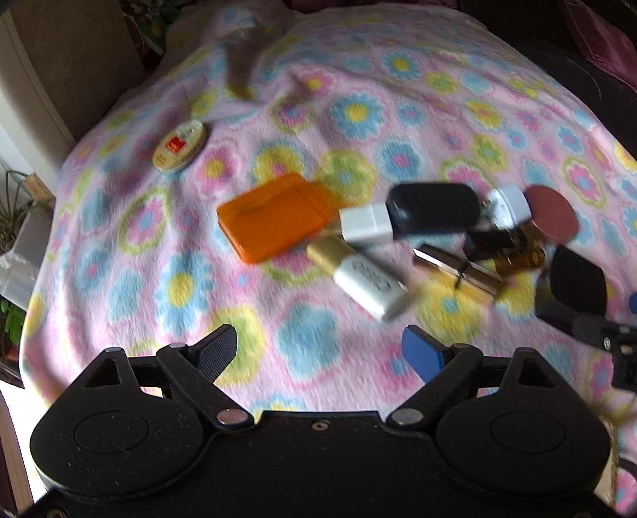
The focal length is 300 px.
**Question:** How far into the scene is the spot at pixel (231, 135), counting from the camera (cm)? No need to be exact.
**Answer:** 28

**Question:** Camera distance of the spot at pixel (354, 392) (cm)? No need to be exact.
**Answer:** 17

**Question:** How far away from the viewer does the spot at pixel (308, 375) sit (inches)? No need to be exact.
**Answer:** 7

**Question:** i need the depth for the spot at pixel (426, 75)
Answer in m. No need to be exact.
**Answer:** 0.35

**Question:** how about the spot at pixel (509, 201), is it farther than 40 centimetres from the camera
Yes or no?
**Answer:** No

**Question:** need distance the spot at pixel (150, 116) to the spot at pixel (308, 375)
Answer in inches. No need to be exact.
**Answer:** 15

